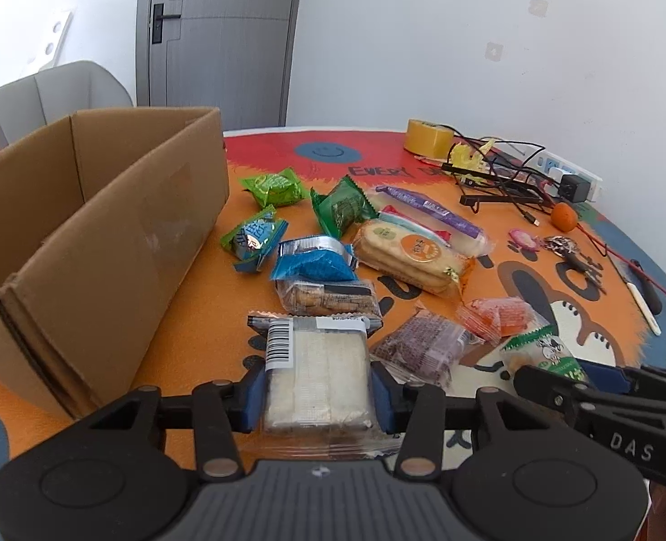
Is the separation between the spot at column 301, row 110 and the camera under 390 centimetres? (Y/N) Y
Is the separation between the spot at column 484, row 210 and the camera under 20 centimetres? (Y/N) N
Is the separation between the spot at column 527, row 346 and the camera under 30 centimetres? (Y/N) Y
